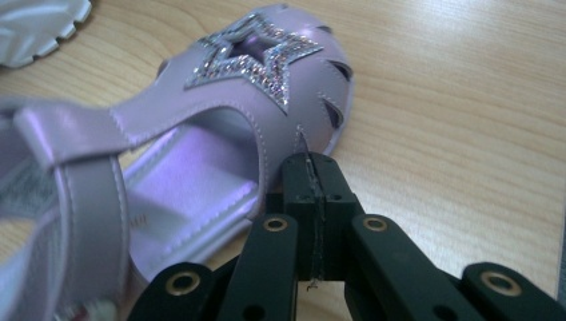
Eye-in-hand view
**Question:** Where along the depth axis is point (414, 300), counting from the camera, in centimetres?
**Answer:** 4.7 cm

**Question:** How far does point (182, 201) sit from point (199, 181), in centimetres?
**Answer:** 1.1 cm

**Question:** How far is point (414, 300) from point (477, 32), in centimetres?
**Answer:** 16.8 cm

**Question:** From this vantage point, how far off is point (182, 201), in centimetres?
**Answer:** 12.3 cm

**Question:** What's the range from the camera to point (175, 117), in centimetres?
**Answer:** 9.2 cm

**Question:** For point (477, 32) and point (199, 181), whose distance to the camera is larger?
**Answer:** point (477, 32)

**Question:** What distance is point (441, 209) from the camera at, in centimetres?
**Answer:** 12.0 cm

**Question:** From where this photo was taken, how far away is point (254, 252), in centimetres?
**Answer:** 6.0 cm

